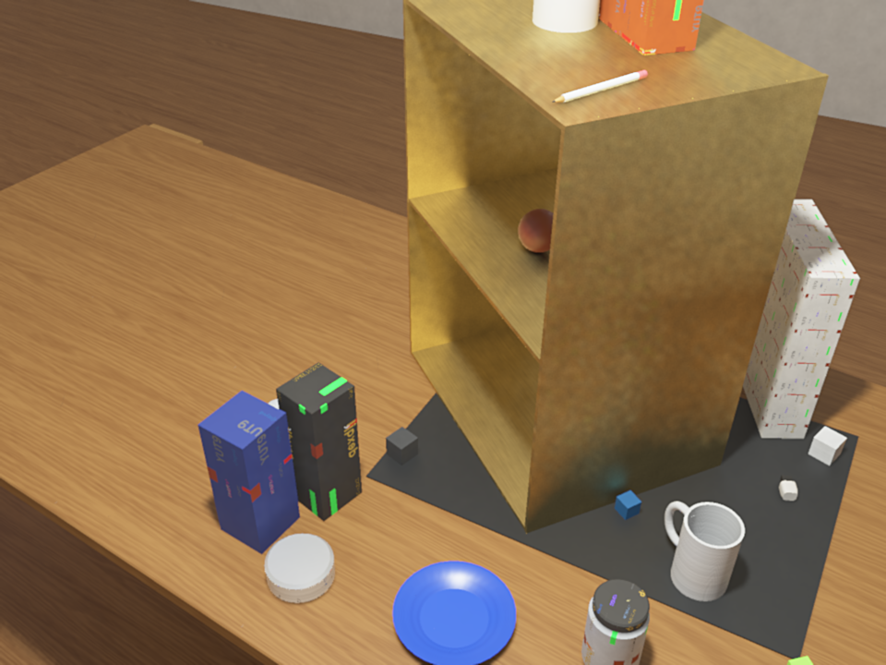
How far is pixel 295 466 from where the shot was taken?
118.7 centimetres

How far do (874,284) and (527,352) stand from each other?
1795 mm

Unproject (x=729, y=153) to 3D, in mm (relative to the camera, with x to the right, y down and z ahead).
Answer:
(299, -186, 942)

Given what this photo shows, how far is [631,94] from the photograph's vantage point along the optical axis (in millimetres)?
895

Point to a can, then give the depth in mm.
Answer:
(300, 568), 1104 mm

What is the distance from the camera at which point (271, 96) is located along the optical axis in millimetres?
3906

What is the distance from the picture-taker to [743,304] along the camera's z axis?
109.8 cm

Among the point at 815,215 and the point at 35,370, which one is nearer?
the point at 815,215

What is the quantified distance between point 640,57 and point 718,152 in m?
0.14

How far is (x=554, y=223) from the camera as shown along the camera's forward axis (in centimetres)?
90.3

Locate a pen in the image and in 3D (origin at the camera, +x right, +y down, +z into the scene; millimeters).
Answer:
(601, 87), at (157, -243, 896)

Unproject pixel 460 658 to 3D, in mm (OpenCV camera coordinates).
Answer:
(20, 373, 1032)

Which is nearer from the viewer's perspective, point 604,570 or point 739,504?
point 604,570

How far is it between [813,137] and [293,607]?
3.22m

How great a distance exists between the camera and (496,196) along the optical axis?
1310 mm

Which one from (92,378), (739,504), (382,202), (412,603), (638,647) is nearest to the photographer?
(638,647)

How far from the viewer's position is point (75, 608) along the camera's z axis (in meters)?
1.86

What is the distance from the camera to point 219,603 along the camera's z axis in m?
1.10

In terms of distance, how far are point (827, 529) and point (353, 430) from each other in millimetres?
641
